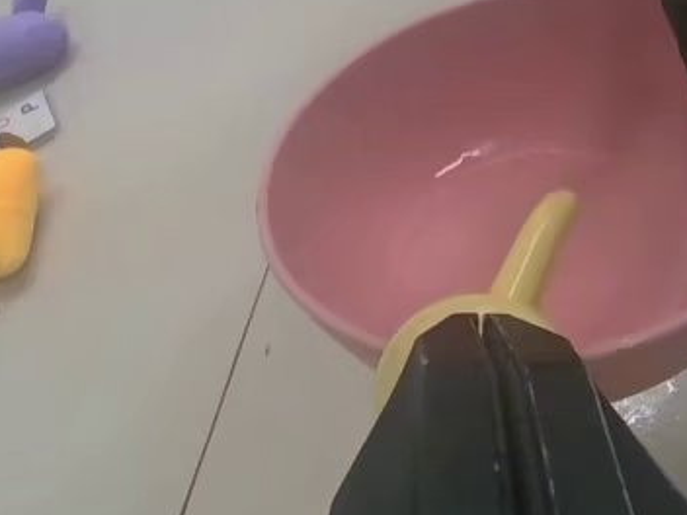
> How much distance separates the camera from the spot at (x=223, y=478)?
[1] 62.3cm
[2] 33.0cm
[2]
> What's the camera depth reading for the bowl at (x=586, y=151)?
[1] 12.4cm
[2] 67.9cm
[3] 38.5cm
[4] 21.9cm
[4]
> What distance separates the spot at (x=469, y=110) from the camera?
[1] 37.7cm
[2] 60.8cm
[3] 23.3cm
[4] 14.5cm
[3]
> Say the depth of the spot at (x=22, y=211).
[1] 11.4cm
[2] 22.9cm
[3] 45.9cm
[3]
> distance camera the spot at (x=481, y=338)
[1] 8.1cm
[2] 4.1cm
[1]
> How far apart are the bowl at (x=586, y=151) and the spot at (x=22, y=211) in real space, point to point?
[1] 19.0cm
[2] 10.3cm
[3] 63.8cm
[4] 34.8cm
[4]
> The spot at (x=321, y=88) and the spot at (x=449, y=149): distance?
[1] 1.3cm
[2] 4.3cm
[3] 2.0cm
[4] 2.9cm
[2]
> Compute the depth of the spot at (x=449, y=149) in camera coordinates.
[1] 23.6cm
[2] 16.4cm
[1]
